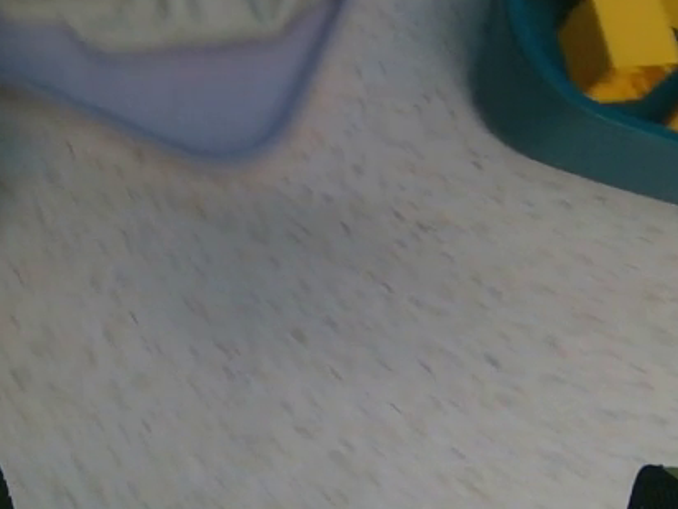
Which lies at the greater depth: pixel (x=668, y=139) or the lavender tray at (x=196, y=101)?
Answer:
The lavender tray at (x=196, y=101)
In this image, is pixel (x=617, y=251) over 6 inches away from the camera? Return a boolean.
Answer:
True
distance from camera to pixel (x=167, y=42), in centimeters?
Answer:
Approx. 25.8 centimeters
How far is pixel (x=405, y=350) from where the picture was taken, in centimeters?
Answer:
Approx. 25.9 centimeters
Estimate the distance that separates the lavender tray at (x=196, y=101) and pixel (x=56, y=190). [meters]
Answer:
Approx. 0.068 meters
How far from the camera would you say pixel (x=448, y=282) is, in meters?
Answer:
Approx. 0.270 meters
